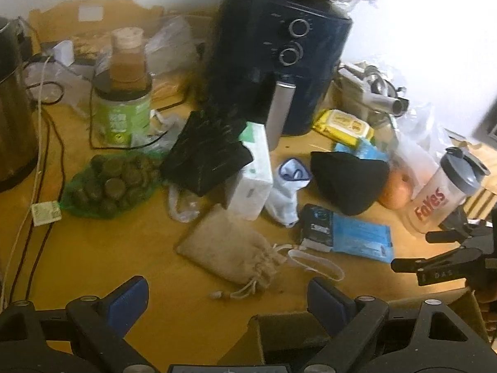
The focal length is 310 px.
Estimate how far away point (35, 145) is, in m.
0.443
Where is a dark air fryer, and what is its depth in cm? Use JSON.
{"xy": [277, 43], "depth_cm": 43.6}
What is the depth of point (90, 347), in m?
0.071
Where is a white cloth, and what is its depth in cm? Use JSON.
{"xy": [291, 176], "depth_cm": 43.0}
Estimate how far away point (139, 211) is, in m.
0.434
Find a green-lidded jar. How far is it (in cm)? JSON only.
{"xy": [122, 112], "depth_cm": 44.5}
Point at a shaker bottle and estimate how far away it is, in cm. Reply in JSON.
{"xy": [460, 173], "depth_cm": 39.7}
